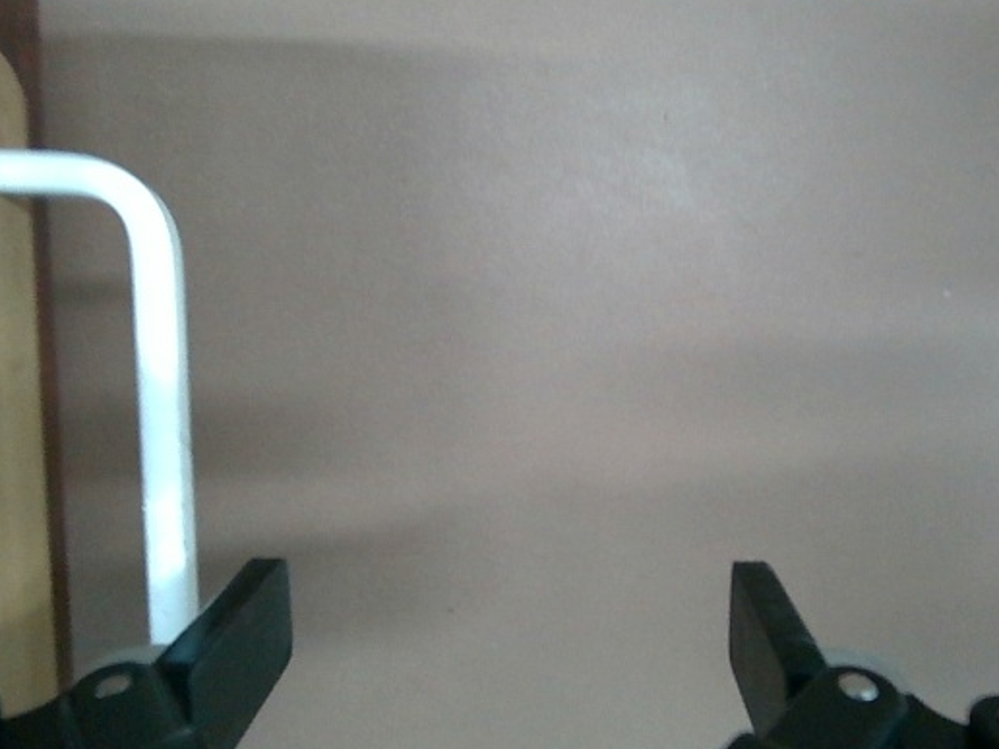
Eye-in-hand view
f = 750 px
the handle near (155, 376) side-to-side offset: 6.8 centimeters left
